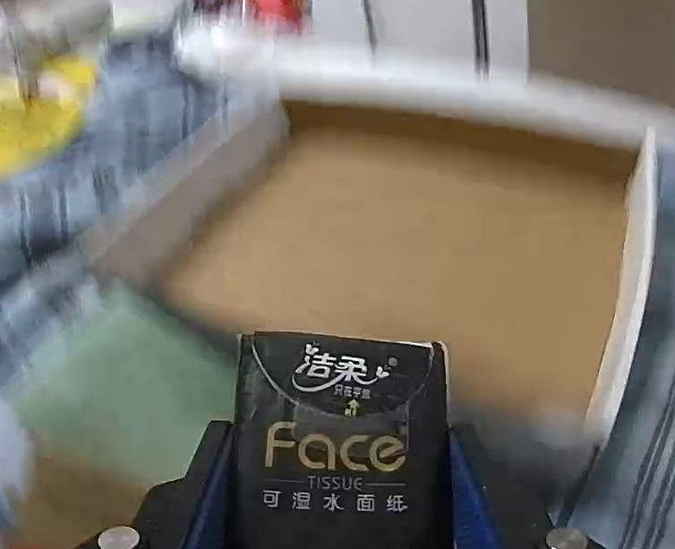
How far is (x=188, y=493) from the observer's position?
8.6 centimetres

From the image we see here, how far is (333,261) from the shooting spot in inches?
11.19

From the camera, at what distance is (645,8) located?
33.36 inches

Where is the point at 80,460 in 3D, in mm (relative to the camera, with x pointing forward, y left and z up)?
(177, 94, -67)

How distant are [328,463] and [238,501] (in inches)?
0.76

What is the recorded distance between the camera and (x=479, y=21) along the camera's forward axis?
1262 mm

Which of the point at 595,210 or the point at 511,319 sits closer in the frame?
the point at 511,319

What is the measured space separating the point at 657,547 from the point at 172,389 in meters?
0.19

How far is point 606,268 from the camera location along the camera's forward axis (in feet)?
0.82

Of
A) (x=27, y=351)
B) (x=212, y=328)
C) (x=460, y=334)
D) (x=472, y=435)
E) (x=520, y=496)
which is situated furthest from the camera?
(x=27, y=351)

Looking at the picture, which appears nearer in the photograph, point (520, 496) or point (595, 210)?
point (520, 496)

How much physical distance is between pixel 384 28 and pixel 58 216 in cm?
168.7

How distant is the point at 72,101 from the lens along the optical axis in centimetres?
48.0

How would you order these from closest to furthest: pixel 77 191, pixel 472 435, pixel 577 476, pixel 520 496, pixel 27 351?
1. pixel 520 496
2. pixel 472 435
3. pixel 577 476
4. pixel 27 351
5. pixel 77 191

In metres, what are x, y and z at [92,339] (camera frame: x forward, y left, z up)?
(0.211, 0.101, -0.026)

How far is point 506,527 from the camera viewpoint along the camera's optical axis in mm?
78

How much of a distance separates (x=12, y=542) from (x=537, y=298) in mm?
238

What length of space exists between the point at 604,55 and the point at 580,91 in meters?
0.11

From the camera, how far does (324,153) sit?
14.21 inches

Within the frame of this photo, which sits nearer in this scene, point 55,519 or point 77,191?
point 55,519

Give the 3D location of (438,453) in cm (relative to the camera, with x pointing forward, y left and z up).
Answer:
(10.9, -2.1, -3.7)

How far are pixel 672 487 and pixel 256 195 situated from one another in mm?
275

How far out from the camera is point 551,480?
177 mm
